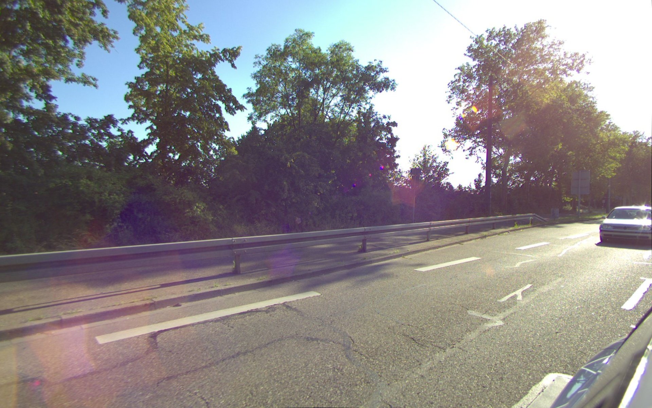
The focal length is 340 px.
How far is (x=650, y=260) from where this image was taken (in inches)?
344

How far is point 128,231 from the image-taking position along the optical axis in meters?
7.94

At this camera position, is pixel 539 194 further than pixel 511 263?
Yes

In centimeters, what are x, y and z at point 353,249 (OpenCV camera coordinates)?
(88, 129, 925)

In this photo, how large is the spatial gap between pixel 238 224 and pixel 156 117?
24.7 feet

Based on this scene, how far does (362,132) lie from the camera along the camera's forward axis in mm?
20157

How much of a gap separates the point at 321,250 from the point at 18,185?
6990 millimetres

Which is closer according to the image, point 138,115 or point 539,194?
point 138,115

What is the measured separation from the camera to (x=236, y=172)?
1125 cm

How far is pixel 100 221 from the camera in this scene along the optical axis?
809cm

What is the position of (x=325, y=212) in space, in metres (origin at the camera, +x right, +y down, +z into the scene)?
(0.15, 0.48, 13.76)

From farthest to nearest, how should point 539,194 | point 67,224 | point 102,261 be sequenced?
point 539,194 > point 67,224 > point 102,261

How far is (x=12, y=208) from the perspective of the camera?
7180mm

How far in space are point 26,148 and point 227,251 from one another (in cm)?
764

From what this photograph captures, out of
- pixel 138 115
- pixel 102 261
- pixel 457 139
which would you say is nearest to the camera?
pixel 102 261

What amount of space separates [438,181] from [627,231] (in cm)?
971

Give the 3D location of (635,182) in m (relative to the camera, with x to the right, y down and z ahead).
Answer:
(66.26, -3.68, 71.09)

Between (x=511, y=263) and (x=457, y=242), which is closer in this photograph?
(x=511, y=263)

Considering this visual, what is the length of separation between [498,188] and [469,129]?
607 centimetres

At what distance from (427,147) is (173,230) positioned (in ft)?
105

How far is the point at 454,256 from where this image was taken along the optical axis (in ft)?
29.8

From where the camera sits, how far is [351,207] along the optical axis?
14514mm

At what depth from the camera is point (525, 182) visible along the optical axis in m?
50.3
